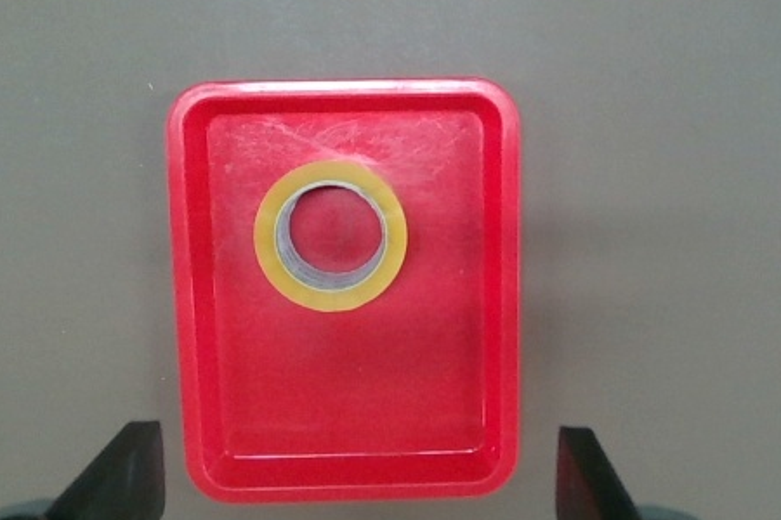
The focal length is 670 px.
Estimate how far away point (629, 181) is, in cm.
54.0
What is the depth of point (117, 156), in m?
0.53
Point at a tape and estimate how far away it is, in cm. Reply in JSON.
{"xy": [320, 290], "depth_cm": 49.3}
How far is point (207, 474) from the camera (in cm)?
53.0
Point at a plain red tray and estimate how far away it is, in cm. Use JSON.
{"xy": [384, 399], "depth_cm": 55.7}
